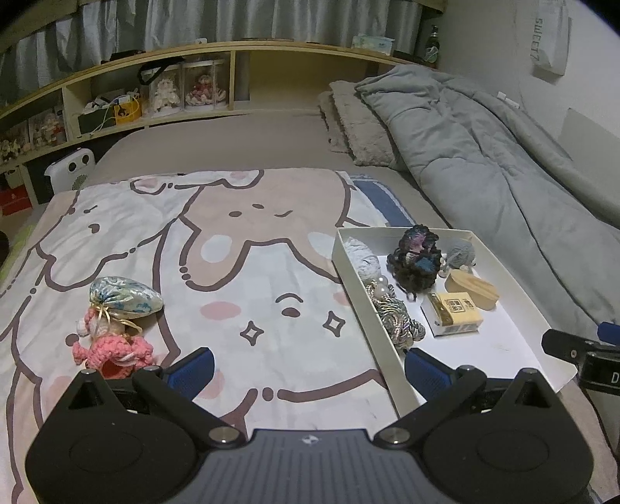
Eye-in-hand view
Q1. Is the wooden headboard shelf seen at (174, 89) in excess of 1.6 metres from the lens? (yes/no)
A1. No.

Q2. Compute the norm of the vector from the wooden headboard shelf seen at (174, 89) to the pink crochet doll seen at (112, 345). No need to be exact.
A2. 1.10 metres.

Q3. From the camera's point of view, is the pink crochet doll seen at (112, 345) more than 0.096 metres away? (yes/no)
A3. Yes.

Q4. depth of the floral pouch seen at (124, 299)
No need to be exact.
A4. 0.26 metres.

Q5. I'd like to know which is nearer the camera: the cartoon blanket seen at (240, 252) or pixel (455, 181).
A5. The cartoon blanket seen at (240, 252).

